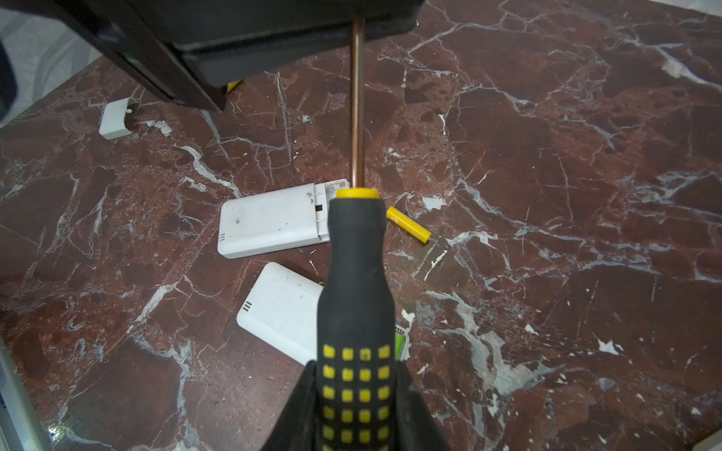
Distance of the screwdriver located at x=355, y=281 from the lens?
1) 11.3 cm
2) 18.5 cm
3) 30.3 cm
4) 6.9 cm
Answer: 4
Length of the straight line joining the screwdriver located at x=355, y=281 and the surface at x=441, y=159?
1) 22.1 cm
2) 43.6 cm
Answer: 1
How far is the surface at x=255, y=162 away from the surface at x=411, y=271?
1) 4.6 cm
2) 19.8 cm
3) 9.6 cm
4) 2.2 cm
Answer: 2
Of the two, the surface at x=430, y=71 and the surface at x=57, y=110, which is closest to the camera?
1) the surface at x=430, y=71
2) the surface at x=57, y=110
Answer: 1
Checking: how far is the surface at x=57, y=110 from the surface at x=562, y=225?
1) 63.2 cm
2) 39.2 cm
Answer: 1
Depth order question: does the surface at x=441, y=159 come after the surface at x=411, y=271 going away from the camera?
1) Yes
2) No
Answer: 1
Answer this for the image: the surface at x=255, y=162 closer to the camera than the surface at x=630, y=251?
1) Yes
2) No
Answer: 2
